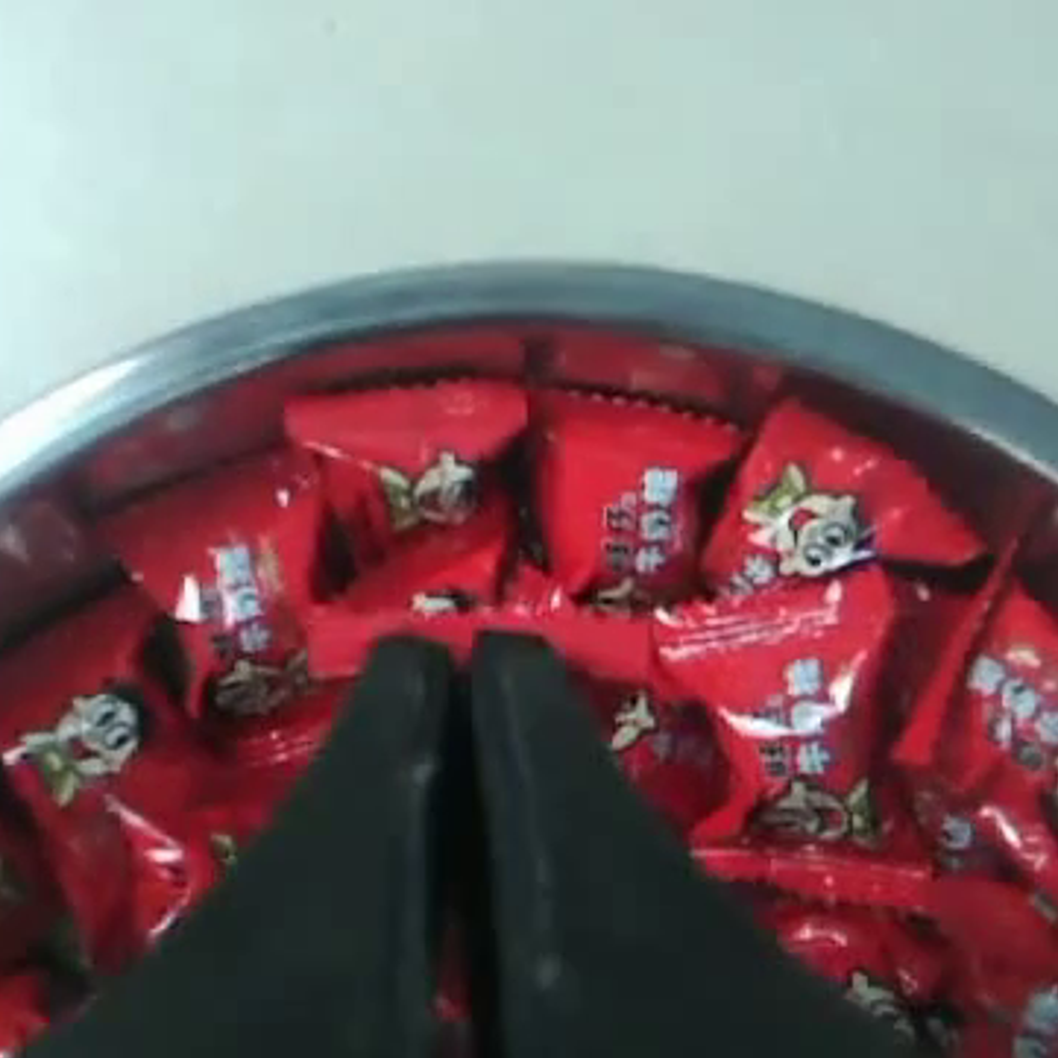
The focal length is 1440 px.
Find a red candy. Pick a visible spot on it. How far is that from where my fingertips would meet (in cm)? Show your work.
Where the fingertips would meet: pixel (461, 736), depth ≈ 12.0 cm
Red candy: pixel (819, 502), depth ≈ 17.7 cm
Forward = object depth - fingertip depth = 17.7 - 12.0 = 5.7 cm
Right of the fingertips ≈ 4.4 cm
Down from the fingertips ≈ -1.4 cm
Total distance = √(forward² + right² + down²) = √(5.7² + 4.4² + (-1.4)²) = 7.3 cm
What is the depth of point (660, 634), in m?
0.184
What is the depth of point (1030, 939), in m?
0.166
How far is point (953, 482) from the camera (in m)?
0.174
